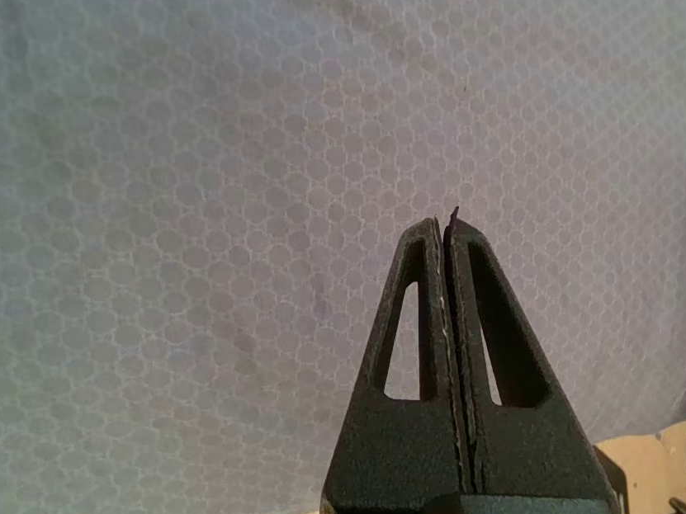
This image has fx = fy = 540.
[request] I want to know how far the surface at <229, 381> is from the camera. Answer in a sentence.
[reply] Measured from the camera, the surface at <229, 381> is 17.6cm away.
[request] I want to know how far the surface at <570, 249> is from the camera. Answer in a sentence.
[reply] Measured from the camera, the surface at <570, 249> is 22.0cm away.
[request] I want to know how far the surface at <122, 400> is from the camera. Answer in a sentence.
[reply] Measured from the camera, the surface at <122, 400> is 16.7cm away.
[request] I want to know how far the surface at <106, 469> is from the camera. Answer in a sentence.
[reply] Measured from the camera, the surface at <106, 469> is 16.9cm away.
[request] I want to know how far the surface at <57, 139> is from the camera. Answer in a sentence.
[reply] Measured from the camera, the surface at <57, 139> is 15.7cm away.
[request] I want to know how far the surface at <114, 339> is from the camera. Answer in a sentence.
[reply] Measured from the camera, the surface at <114, 339> is 16.4cm away.
